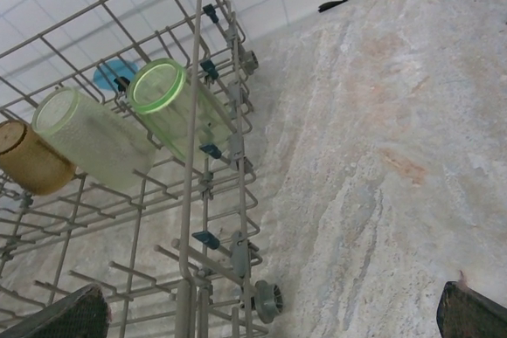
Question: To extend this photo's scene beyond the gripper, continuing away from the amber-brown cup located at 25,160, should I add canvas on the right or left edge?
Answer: right

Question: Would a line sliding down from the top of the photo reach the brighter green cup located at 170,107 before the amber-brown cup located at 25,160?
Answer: yes

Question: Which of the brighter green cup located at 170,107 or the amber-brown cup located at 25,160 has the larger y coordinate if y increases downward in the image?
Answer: the amber-brown cup

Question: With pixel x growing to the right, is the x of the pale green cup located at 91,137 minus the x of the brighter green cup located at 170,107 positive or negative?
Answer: negative

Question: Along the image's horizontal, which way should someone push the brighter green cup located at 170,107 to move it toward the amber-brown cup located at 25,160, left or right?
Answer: left

